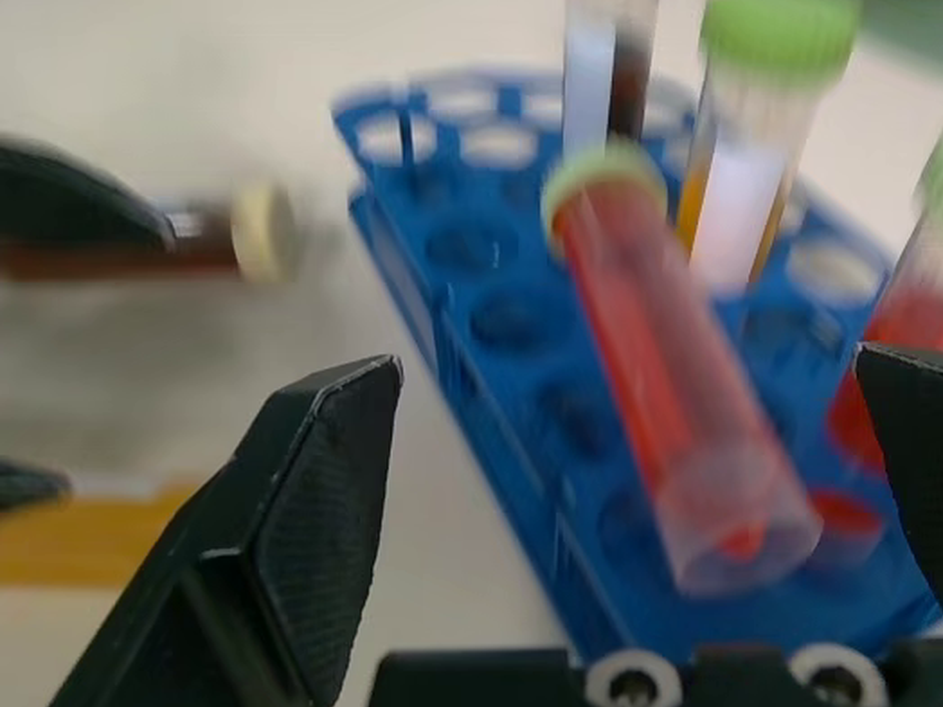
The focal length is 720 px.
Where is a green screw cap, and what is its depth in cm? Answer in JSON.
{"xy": [785, 26], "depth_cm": 14.7}
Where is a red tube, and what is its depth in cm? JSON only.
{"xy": [738, 522], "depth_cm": 12.2}
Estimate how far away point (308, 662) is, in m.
0.069
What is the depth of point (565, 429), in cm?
16.3
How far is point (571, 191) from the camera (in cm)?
19.1
